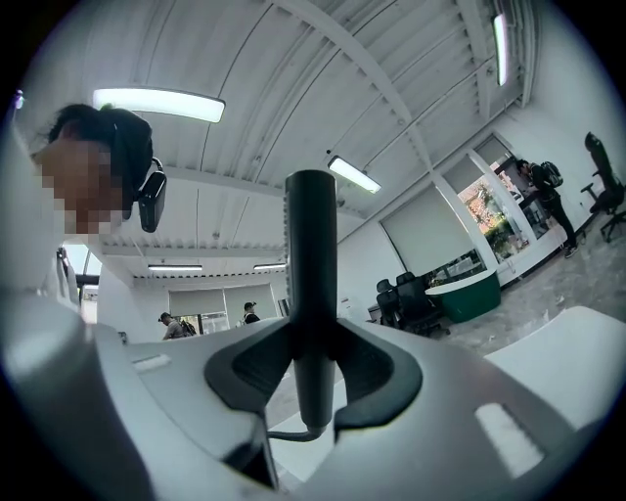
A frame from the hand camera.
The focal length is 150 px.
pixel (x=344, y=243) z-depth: 407 centimetres
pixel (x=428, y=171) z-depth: 246 centimetres
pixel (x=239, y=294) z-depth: 404 centimetres
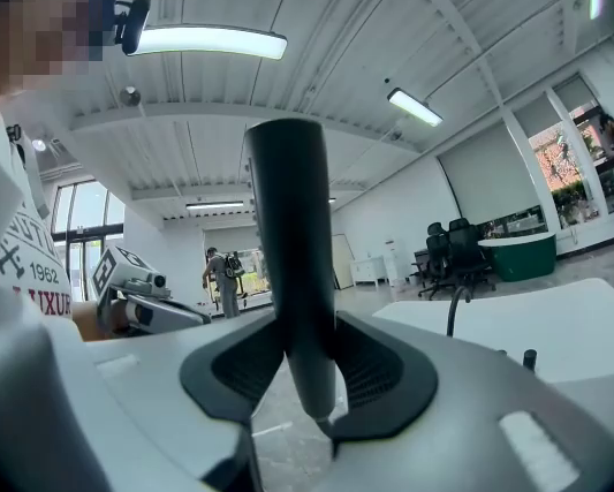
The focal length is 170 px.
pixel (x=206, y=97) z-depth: 125 centimetres
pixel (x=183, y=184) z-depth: 273 centimetres
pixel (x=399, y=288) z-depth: 353 centimetres
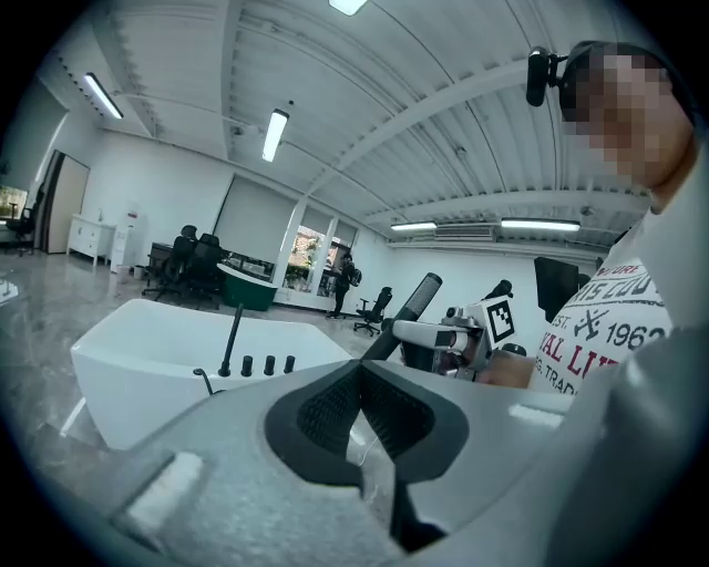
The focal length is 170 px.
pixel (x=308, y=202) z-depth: 377 centimetres
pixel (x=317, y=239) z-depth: 412 centimetres
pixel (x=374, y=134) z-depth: 159 centimetres
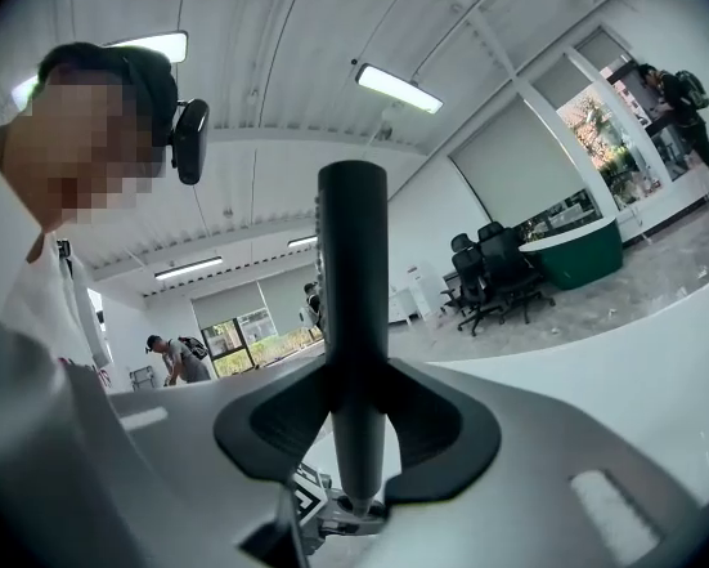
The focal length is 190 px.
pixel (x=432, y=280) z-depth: 366 centimetres
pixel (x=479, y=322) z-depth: 231 centimetres
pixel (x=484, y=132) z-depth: 210 centimetres
